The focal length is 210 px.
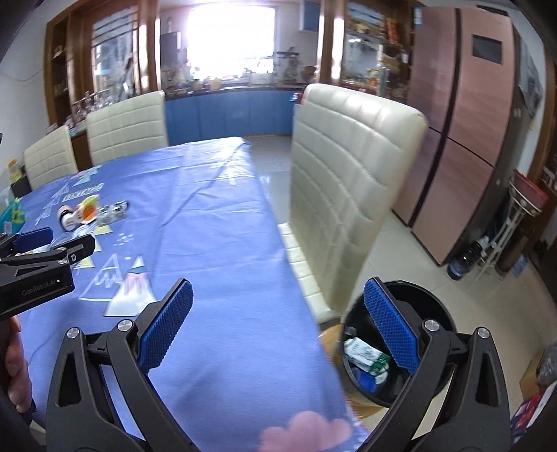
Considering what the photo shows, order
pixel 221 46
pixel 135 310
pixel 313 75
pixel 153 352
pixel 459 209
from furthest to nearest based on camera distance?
pixel 313 75 → pixel 221 46 → pixel 459 209 → pixel 135 310 → pixel 153 352

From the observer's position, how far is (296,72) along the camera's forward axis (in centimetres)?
289.9

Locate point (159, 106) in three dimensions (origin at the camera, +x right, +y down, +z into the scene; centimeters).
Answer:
(-45.1, -44.5, 63.8)

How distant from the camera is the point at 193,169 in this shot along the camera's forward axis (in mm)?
473

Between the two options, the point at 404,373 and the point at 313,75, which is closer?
the point at 404,373

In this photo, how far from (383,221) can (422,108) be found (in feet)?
4.404

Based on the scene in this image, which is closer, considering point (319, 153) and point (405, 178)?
point (405, 178)

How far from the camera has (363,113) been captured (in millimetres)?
323

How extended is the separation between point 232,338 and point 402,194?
168.9cm

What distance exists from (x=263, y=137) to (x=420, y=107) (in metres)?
2.360

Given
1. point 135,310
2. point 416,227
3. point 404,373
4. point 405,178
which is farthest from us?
point 416,227

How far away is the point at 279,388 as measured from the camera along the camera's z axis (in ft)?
0.497

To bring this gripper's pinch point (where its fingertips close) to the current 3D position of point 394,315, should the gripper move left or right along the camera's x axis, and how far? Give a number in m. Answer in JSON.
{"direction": "right", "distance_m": 0.049}

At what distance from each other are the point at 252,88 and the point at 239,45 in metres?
0.900

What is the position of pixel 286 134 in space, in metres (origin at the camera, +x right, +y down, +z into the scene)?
(0.138, -1.382, 3.119)

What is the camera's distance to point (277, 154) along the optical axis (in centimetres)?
254.1

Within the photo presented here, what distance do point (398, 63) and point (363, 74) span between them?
0.407m

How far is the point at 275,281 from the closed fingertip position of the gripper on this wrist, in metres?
0.123

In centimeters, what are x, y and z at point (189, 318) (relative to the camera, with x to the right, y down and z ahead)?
(-9.5, 10.3, 20.2)

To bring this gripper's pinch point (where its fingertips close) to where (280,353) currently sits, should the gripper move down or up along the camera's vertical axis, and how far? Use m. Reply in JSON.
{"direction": "down", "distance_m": 0.089}

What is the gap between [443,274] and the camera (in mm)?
1123

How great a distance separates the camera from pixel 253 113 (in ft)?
9.230

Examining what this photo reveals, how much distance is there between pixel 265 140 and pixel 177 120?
1.337m

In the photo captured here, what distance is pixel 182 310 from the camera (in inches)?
3.80

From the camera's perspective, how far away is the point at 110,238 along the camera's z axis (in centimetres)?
28.9

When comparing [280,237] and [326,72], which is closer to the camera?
[280,237]

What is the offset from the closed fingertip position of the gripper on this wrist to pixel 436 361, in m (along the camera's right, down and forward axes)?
(0.050, 0.008, -0.085)
